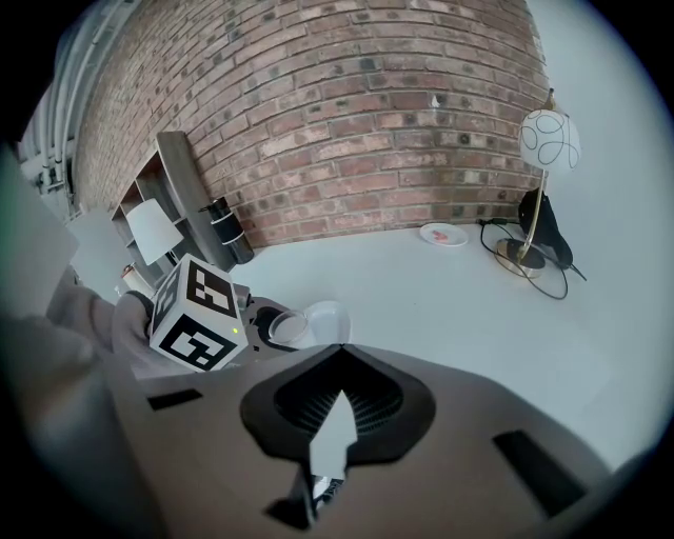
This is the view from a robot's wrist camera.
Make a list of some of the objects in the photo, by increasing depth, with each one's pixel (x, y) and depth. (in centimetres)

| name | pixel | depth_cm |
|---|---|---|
| white plate | [330, 321] | 29.2 |
| white plate | [438, 234] | 45.0 |
| black cylindrical bottle | [224, 223] | 45.5 |

